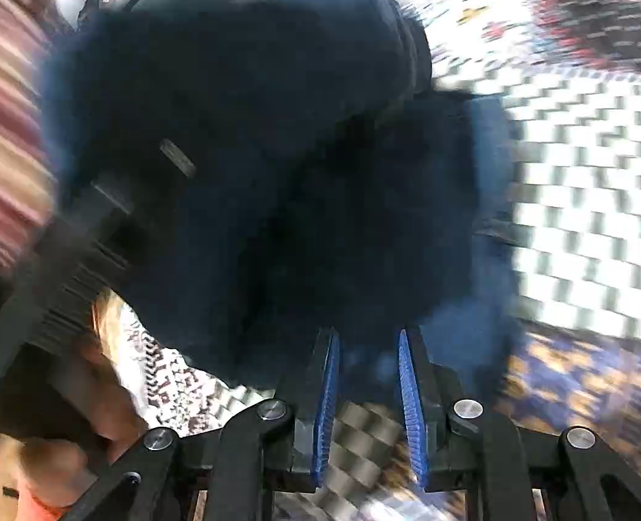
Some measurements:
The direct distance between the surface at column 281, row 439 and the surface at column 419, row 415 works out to 0.03 meters.
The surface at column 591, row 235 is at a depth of 0.17 meters.
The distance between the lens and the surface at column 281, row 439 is 0.08 meters.
